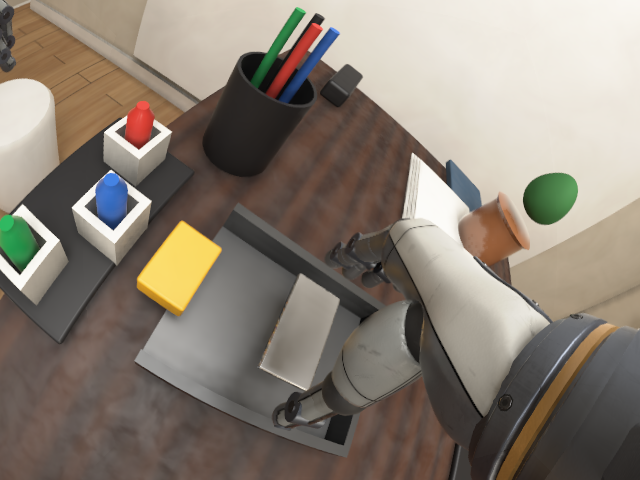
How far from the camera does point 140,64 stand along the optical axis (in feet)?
3.838

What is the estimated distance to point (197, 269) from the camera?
24.6 cm

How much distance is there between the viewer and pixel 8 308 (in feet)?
0.530

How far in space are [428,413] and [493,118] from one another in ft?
3.102

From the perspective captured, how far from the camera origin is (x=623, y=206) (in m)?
0.832

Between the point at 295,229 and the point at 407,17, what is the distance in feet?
2.665

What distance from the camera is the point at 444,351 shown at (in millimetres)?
73

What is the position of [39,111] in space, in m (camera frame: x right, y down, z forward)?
(-0.831, -0.381, 0.560)

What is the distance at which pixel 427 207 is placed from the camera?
56.9 centimetres

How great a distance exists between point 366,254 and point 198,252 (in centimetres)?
15.9

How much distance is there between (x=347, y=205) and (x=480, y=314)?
405 millimetres

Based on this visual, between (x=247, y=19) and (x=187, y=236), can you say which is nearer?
(x=187, y=236)

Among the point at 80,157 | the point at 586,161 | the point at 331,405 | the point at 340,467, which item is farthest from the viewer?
the point at 586,161

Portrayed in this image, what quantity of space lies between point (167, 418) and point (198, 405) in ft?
0.107

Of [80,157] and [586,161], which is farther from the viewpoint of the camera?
[586,161]

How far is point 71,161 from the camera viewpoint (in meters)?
0.240

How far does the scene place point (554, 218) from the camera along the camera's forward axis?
458 millimetres

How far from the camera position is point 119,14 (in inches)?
38.19

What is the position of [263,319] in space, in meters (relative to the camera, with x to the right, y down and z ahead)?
(-0.059, 0.083, 0.303)

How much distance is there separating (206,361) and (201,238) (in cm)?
11.4

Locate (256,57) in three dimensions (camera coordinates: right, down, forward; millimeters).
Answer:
(-75, -214, 305)

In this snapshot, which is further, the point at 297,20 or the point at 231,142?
the point at 231,142

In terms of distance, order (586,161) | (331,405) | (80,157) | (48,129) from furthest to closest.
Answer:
(586,161), (48,129), (80,157), (331,405)
